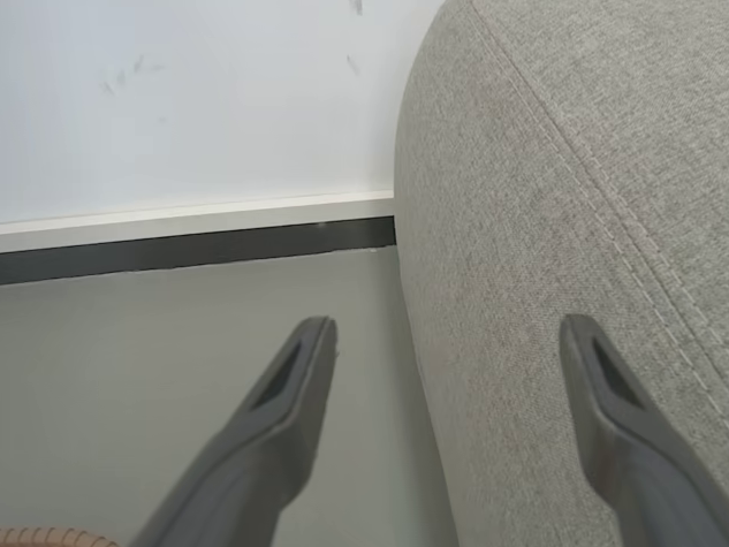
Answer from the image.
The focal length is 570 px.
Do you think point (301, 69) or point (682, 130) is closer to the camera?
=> point (682, 130)
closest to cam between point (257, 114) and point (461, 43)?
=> point (461, 43)
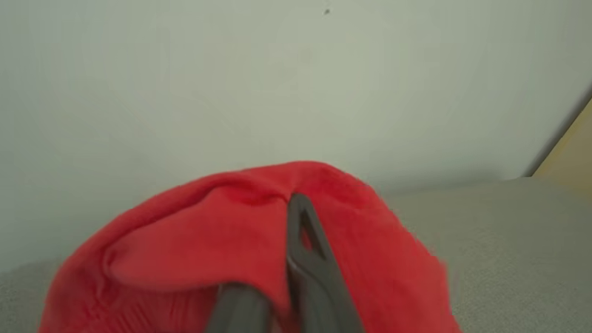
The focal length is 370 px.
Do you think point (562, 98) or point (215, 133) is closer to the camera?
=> point (215, 133)
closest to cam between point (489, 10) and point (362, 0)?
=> point (362, 0)
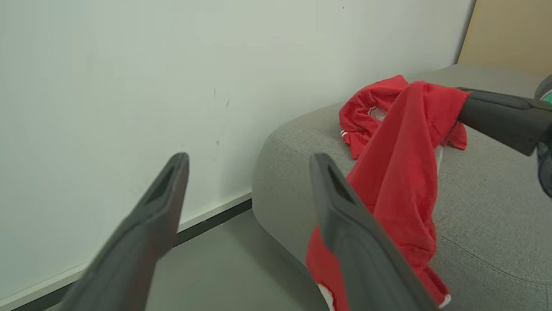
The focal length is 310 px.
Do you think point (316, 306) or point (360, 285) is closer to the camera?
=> point (360, 285)
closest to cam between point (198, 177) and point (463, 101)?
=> point (463, 101)
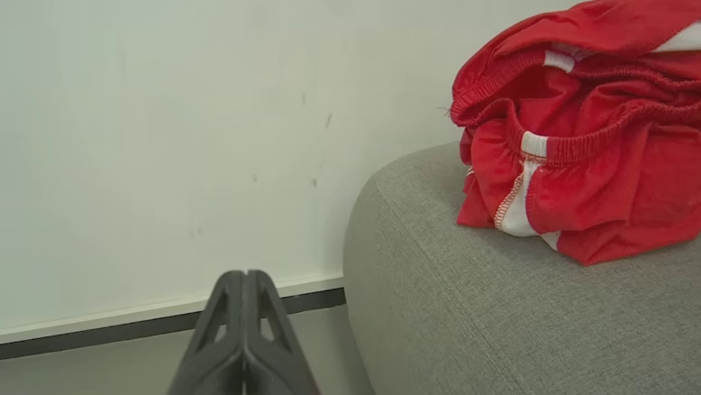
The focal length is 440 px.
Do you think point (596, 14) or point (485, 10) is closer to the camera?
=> point (596, 14)
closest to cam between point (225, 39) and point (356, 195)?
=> point (225, 39)
